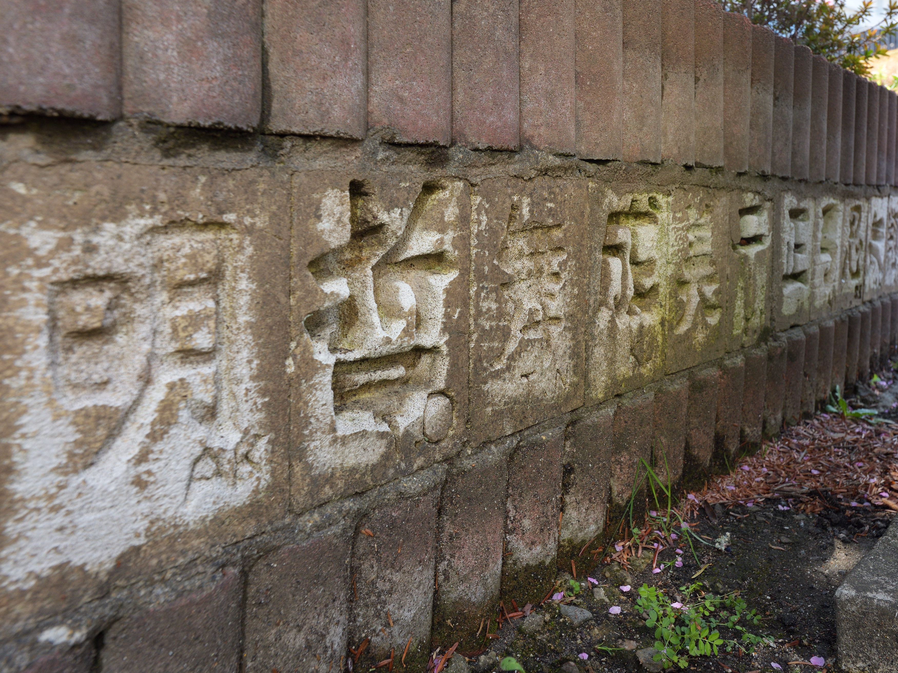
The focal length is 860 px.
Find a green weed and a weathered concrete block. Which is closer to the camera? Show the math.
Green weed: pixel (695, 624), depth ≈ 64.1 cm
Weathered concrete block: pixel (376, 327), depth ≈ 53.7 cm
Depths: 53.7 < 64.1
Answer: weathered concrete block
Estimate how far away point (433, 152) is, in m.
0.565
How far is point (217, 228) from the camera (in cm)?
45.9
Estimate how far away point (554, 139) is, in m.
0.654
